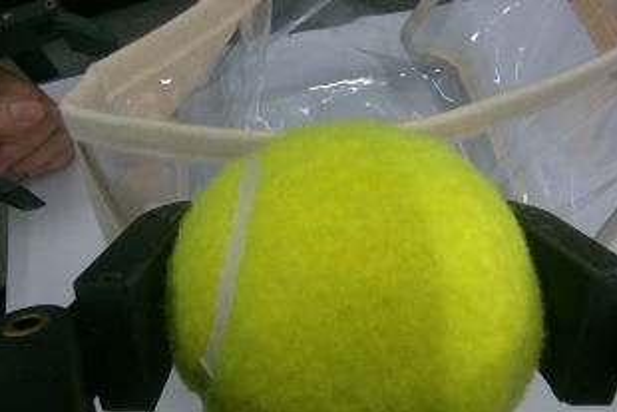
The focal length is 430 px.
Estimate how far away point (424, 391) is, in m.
0.061
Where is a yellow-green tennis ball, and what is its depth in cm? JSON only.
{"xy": [371, 353], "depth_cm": 6.1}
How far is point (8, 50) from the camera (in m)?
0.250
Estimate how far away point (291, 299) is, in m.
0.063
